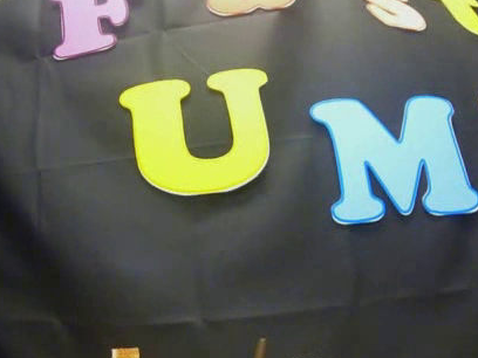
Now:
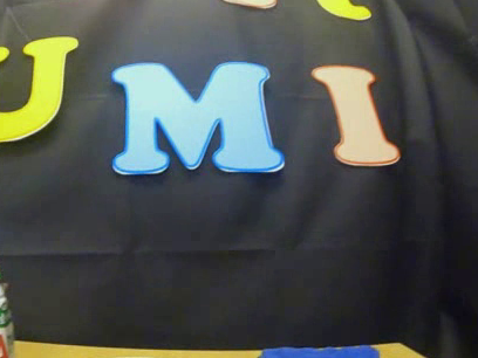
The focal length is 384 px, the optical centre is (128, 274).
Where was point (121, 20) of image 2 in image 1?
[295, 47]
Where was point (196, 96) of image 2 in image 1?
[397, 135]
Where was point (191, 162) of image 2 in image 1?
[405, 207]
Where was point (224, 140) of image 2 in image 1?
[430, 183]
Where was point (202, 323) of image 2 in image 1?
out of view
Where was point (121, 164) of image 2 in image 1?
[340, 213]
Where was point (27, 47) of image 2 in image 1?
[210, 80]
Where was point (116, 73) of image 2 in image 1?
[313, 110]
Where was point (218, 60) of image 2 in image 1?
[405, 93]
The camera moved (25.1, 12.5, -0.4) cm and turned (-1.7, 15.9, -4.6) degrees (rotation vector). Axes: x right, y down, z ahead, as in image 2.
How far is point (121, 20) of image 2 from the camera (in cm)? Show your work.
Same point in image 1: (295, 47)
Lens distortion: too large to triangulate
Depth by eye ≈ 73.2 cm
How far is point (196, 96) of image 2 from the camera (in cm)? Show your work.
Same point in image 1: (397, 135)
Lens distortion: too large to triangulate
Depth by eye ≈ 73.1 cm
